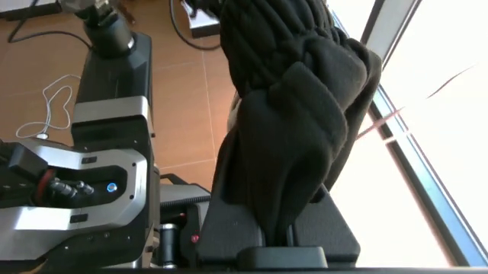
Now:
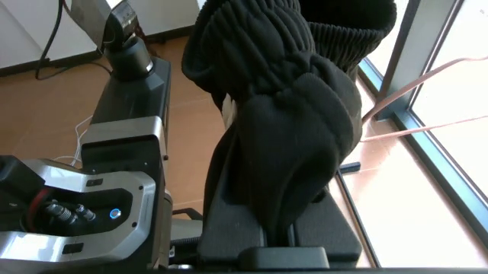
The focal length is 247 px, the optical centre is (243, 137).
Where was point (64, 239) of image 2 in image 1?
[70, 211]
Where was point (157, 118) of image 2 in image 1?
[143, 98]
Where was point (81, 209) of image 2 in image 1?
[82, 185]
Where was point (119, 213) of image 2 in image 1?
[115, 187]
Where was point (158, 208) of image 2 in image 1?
[151, 181]
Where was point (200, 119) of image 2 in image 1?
[178, 84]
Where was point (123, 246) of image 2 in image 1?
[123, 215]
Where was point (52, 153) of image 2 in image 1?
[20, 119]
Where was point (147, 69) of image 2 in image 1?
[129, 46]
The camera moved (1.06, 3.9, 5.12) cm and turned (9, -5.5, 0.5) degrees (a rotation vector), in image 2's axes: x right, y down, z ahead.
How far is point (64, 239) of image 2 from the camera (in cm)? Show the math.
Same point in image 1: (70, 211)
Lens distortion: small
Without the rotation = (70, 211) rotated by (-9, 5.5, -0.5) degrees = (95, 251)
Disparity in x = 95 - 64 = 31 px
Pixels from centre = 95 - 243 = -148 px
Depth = (focal length × move right - pixels from centre × move ahead) / disparity = (247 × 1.06 - (-148) × 5.12) / 31 = (261.82 - (-757.76)) / 31 = 1019.58 / 31 = 32.9 cm
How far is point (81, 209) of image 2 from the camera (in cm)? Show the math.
Same point in image 1: (82, 185)
Lens distortion: small
Without the rotation = (82, 185) rotated by (-9, 5.5, -0.5) degrees = (108, 224)
Disparity in x = 108 - 81 = 27 px
Pixels from centre = 108 - 243 = -135 px
Depth = (focal length × move right - pixels from centre × move ahead) / disparity = (247 × 1.06 - (-135) × 5.12) / 27 = (261.82 - (-691.2)) / 27 = 953.02 / 27 = 35.3 cm
